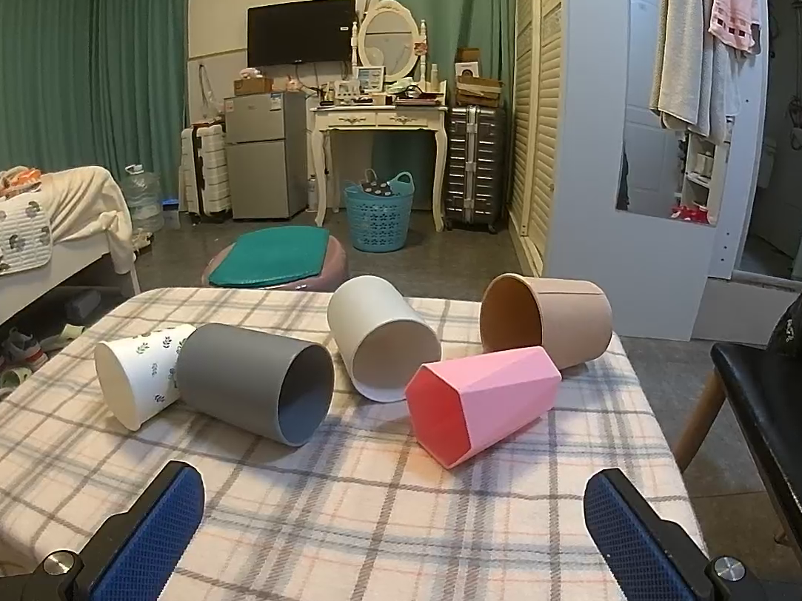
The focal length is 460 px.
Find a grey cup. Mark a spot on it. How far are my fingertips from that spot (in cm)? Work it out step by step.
Where the fingertips would meet: at (401, 461), depth ≈ 12.9 cm
Grey cup: at (267, 384), depth ≈ 27.0 cm
Forward = object depth - fingertip depth = 27.0 - 12.9 = 14.1 cm
Right of the fingertips ≈ -8.0 cm
Down from the fingertips ≈ -0.6 cm
Distance = √(forward² + right² + down²) = √(14.1² + (-8.0)² + (-0.6)²) = 16.2 cm
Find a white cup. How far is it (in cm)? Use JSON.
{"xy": [135, 370], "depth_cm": 28.6}
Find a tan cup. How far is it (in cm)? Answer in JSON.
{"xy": [563, 317], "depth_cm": 33.0}
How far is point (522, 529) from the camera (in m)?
0.24
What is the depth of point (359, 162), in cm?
267.5
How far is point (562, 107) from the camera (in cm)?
116.1
